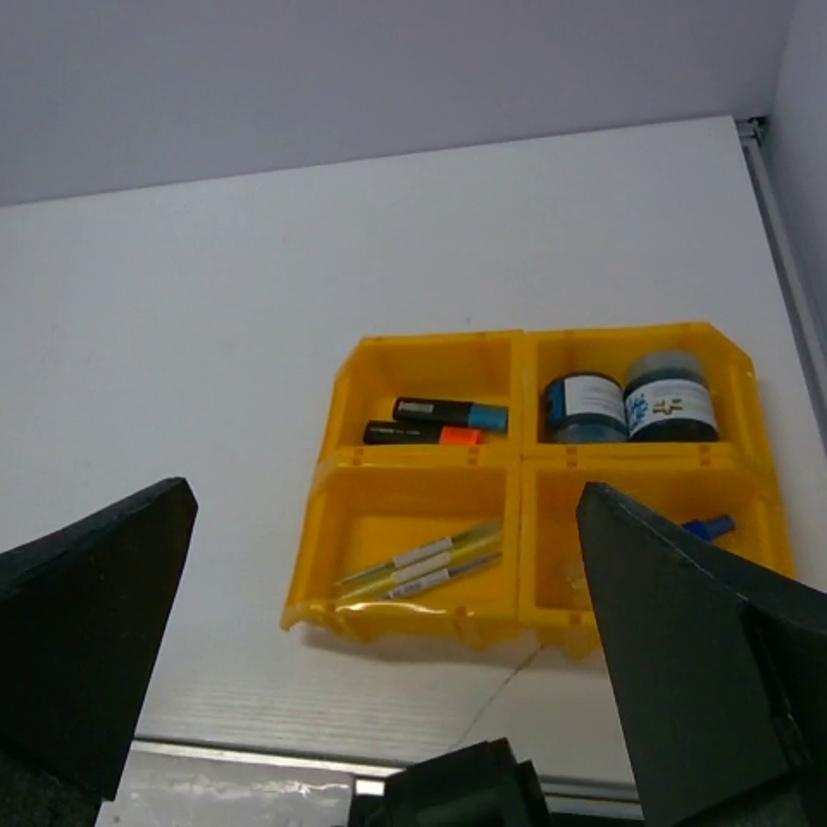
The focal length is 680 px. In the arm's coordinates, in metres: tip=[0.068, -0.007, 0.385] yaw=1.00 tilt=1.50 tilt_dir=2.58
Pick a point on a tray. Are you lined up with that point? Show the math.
Tray: at (517, 457)
Going straight down, the gripper lands at: (533, 763)
Offset right in the picture: about 0.015 m (as if seen from straight overhead; perspective puts the point's pixel left of the landing spot)
Offset up in the picture: about 0.187 m
Picture right, in the arm's axes = (cos(yaw), sin(yaw)) = (cos(1.00), sin(1.00)) = (0.540, 0.841)
Picture up, in the arm's axes = (-sin(yaw), cos(yaw)) = (-0.841, 0.540)
Move = offset right * picture right + offset up * picture up = 0.015 * (0.540, 0.841) + 0.187 * (-0.841, 0.540) = (-0.149, 0.114) m
New position = tip + move = (0.068, -0.007) + (-0.149, 0.114) = (-0.081, 0.107) m
Length of the move = sqrt((-0.149)^2 + 0.114^2) = 0.188 m
Lined up (within 0.02 m)? 0.188 >= 0.02, so no
